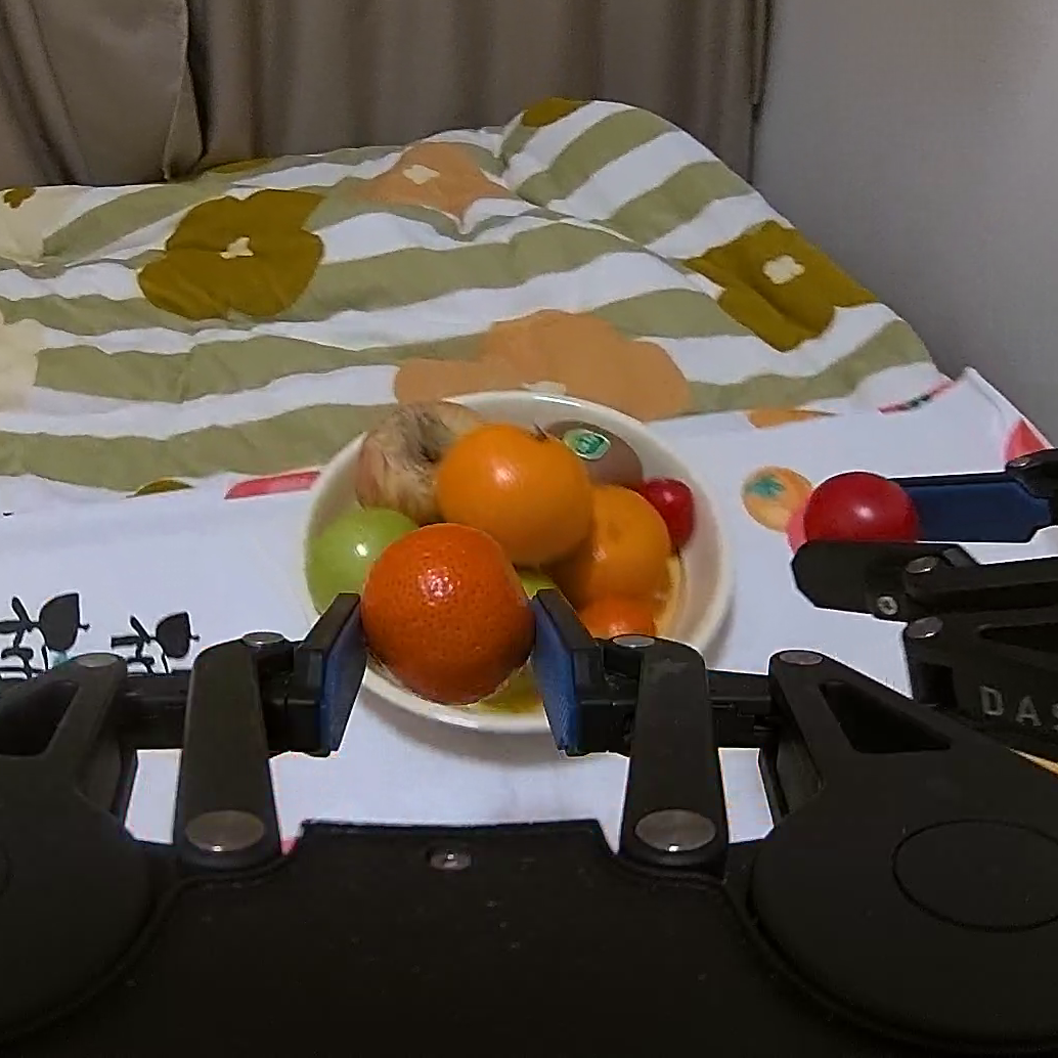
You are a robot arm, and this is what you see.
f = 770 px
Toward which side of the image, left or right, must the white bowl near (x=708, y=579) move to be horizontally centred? left
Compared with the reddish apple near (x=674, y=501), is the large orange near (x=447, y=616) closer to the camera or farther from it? closer
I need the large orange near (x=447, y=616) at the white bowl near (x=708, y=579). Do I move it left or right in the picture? right
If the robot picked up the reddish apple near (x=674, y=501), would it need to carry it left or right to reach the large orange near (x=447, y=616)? left
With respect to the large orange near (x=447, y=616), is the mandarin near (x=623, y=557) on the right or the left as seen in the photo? right
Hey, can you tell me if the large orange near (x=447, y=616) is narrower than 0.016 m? No.
